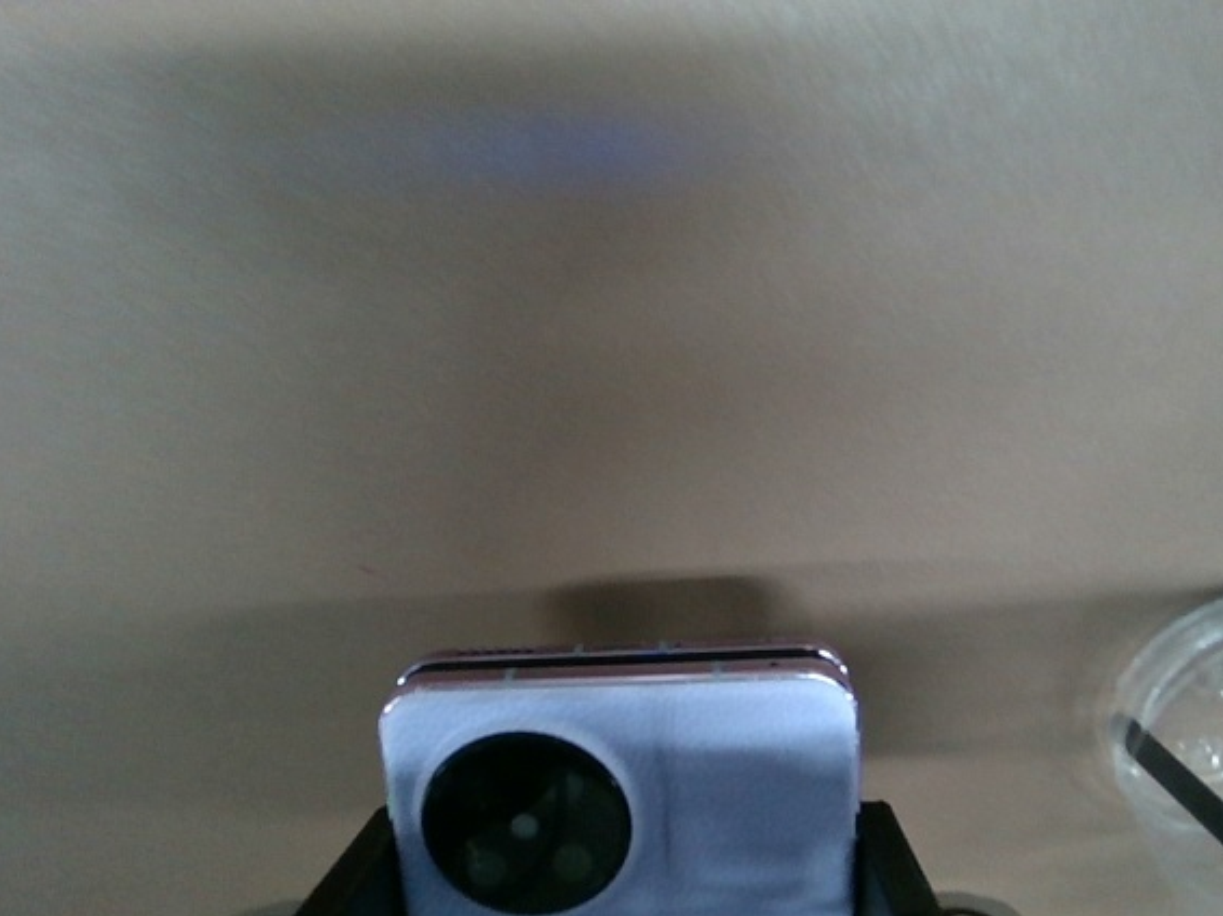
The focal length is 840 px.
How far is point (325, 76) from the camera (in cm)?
11.8
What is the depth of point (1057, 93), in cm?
12.1
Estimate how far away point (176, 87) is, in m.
0.118
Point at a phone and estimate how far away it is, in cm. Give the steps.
Position in the image: (625, 822)
Opposite edges: (398, 840), (854, 840)
Size in the image = 854 - 398 = 456 px
Actual size ≈ 7.1 cm
Depth = focal length * actual size / size in the image = 840 * 7.1 / 456 = 13.1 cm
